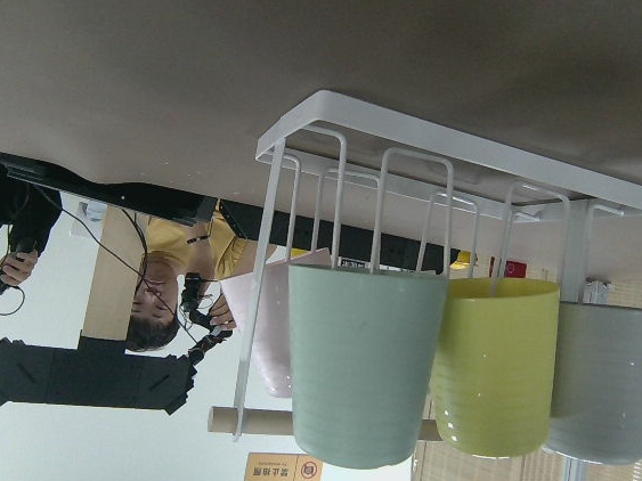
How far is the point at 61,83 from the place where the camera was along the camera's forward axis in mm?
307

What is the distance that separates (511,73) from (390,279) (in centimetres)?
9.1

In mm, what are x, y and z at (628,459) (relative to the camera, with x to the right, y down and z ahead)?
(161, 115, 273)

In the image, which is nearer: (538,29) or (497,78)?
(538,29)

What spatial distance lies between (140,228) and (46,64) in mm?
998

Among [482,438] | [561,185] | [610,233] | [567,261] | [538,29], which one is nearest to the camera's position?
[538,29]

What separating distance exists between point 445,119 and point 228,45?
0.354 ft

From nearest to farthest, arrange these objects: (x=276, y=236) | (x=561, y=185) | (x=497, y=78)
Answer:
(x=497, y=78), (x=561, y=185), (x=276, y=236)

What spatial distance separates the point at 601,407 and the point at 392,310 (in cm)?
14.0

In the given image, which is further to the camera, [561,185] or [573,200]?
[573,200]

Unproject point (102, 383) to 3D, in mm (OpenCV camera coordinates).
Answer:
(-486, 318, 1196)

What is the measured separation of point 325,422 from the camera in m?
0.222

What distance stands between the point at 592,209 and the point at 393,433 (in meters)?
0.208

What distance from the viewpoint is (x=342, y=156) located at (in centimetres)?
27.1

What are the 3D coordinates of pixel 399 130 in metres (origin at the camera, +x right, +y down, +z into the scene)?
(0.038, -0.053, 0.254)

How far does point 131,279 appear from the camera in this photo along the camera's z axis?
122.5 cm

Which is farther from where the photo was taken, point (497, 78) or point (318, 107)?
point (318, 107)

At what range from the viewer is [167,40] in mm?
220

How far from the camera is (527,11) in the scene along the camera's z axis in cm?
15.3

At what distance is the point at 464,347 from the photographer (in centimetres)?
25.3

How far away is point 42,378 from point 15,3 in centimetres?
112.4

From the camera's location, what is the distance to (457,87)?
0.214m

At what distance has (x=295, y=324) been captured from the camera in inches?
9.24
